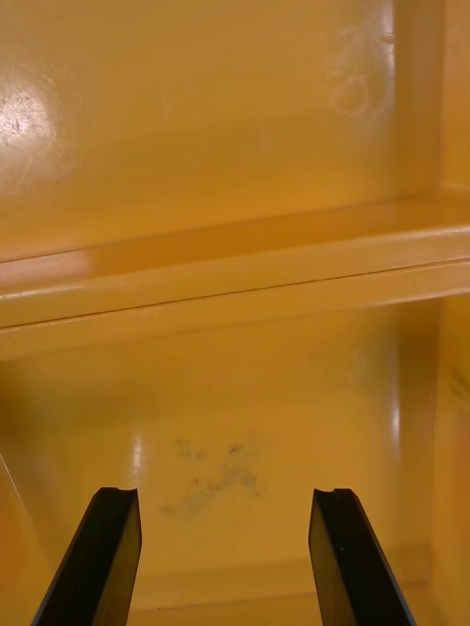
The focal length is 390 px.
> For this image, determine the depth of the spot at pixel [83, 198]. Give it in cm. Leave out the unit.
20.7
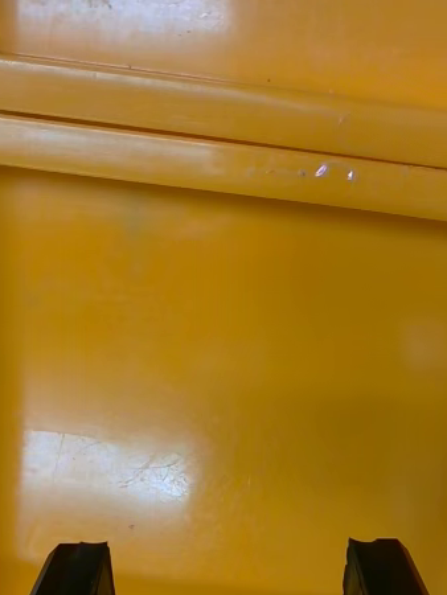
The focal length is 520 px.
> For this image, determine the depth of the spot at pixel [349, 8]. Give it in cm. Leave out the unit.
20.4
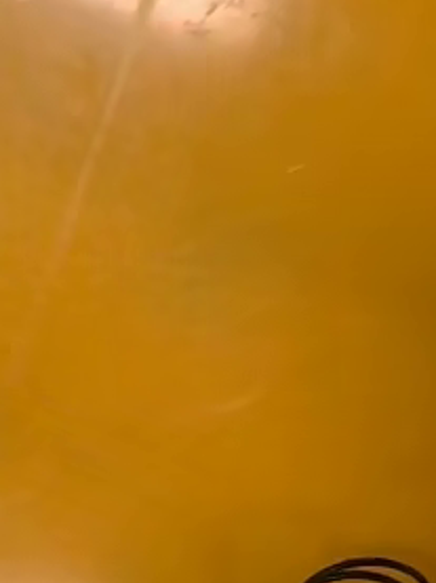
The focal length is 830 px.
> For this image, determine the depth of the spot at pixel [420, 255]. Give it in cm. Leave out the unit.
17.6
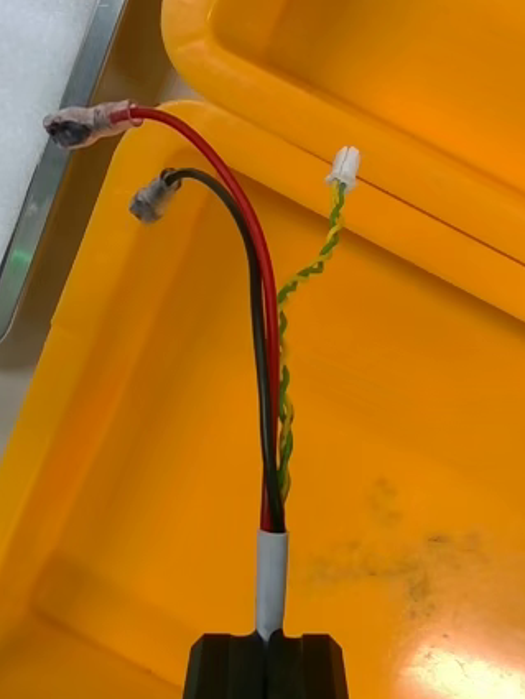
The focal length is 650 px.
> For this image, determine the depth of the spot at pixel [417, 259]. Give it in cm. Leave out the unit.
20.0
